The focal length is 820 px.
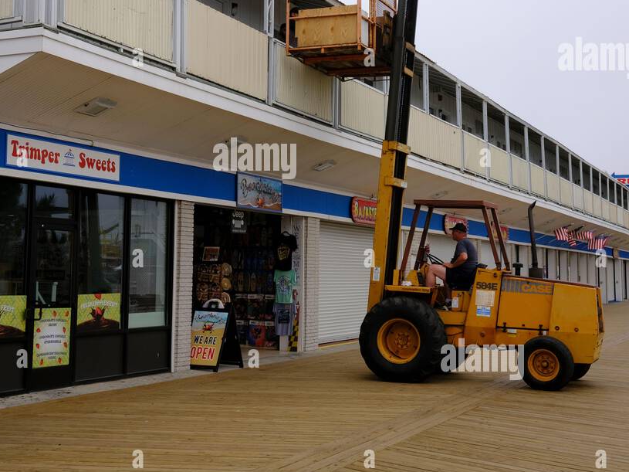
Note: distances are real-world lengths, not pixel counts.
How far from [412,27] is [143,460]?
9.22 metres

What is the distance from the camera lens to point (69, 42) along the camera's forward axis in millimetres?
9114

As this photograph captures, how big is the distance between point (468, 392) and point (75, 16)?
7117 millimetres

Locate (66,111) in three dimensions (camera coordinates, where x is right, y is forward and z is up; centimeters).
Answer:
(-317, 1032, 159)

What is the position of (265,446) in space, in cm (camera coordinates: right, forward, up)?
(-45, 767, -193)

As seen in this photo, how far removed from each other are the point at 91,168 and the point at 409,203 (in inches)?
497

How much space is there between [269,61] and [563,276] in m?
30.1

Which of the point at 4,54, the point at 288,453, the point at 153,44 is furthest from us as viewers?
the point at 153,44

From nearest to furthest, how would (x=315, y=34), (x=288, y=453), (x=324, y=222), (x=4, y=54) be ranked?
1. (x=288, y=453)
2. (x=4, y=54)
3. (x=315, y=34)
4. (x=324, y=222)

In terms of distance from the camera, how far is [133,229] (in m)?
12.3

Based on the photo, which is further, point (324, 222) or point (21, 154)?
point (324, 222)

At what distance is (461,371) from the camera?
44.4 ft

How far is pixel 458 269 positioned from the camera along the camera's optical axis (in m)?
12.4

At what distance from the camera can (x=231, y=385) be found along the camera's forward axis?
1201cm

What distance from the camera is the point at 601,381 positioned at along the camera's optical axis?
13145mm

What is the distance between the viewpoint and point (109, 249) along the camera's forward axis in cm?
1181

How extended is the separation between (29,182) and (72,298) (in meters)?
1.70

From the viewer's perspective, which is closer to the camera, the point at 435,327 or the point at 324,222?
the point at 435,327

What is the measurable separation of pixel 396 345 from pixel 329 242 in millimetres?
6153

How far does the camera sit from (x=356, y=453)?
7377 mm

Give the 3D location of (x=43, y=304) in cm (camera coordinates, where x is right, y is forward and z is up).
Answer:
(-354, 1060, -90)

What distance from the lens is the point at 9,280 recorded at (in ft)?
33.3

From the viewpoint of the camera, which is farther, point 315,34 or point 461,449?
point 315,34
